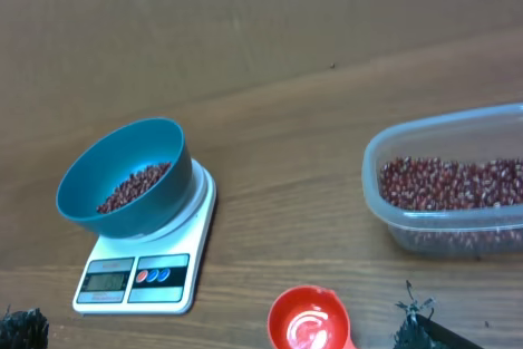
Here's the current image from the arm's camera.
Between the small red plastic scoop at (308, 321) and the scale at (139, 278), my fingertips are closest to the small red plastic scoop.
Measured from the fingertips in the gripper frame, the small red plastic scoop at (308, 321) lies 2.7 inches to the right, 5.7 inches down and 6.3 inches forward.
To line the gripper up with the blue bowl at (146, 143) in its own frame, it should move 4.2 inches to the left and 2.4 inches down.
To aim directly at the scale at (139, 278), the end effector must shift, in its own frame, down.
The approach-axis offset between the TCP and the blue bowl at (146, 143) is 15.8 inches.
